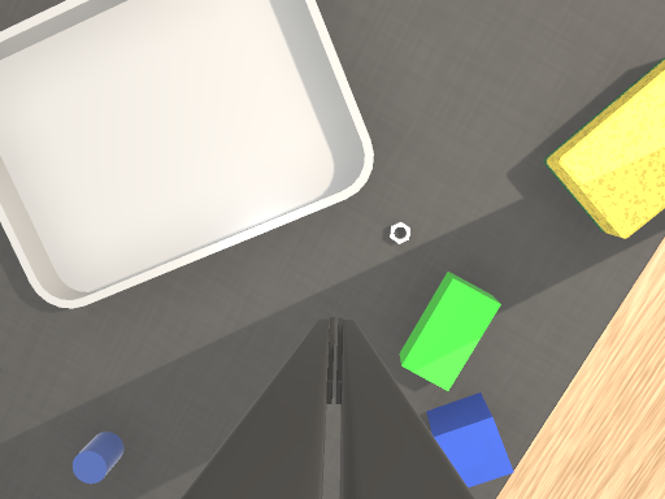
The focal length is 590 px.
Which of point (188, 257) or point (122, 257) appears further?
point (122, 257)

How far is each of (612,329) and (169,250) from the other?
873 mm

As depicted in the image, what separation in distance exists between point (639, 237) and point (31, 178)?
1.378ft

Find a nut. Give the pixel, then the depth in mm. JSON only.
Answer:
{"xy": [400, 239], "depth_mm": 399}

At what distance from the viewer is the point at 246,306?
42.0 centimetres

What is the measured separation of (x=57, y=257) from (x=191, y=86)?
155mm

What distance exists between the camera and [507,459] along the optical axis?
0.382 metres

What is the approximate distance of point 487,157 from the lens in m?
0.395

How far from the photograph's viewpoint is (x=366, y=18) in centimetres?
38.6

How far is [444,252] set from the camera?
406 millimetres

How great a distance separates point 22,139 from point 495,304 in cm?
34.1

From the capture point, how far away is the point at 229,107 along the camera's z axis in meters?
0.397

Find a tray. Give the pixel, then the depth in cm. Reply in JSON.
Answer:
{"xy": [166, 135], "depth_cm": 40.2}

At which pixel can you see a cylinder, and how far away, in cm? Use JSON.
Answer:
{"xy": [98, 458], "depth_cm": 41.1}

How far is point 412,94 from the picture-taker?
0.391 m

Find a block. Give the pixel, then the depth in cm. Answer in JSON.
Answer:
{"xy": [448, 330], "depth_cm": 38.7}

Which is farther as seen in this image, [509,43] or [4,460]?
[4,460]

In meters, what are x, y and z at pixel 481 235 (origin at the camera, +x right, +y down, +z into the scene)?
(0.102, -0.009, 0.403)

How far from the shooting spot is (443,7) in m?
0.382

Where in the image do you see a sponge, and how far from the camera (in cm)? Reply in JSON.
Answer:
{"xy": [618, 159], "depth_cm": 35.6}

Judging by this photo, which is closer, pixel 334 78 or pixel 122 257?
pixel 334 78

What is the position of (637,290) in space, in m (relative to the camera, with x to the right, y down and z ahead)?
(0.526, 0.071, 1.016)
